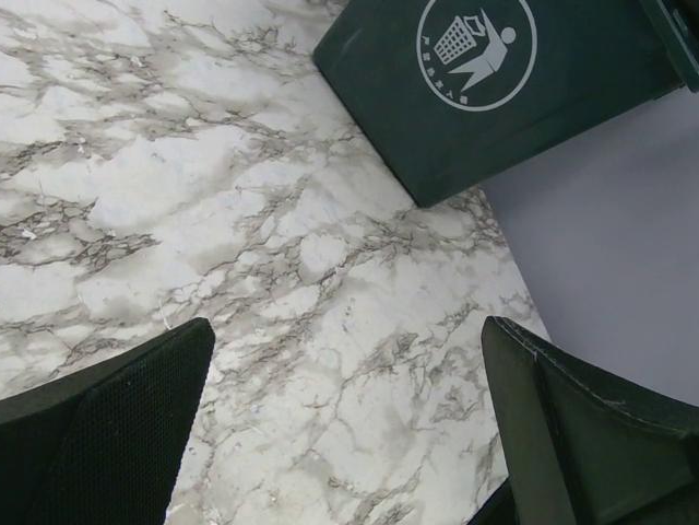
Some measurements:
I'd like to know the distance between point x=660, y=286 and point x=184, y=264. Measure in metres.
About 0.652 m.
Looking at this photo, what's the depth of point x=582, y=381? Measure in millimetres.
That's 91 mm.
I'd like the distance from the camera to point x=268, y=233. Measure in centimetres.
48.3 cm.
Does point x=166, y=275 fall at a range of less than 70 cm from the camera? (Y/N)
Y.
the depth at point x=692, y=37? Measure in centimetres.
Its depth is about 43.5 cm.
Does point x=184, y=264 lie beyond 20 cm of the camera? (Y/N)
Y.
